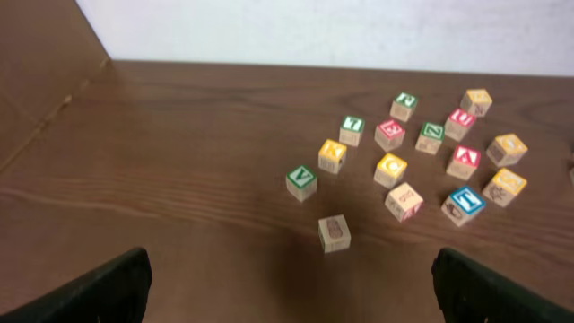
Estimate the width of the plain-topped cube near <334, 229>: is it above 20 mm?
Yes
Can you tell me if the yellow-topped cube near <334, 149> is too wide for a gripper that opens to 20 mm?
Yes
Starting at the yellow-topped cube near <334, 149> in the picture, would you move down or up to reach the plain-topped cube near <334, 229>?
down
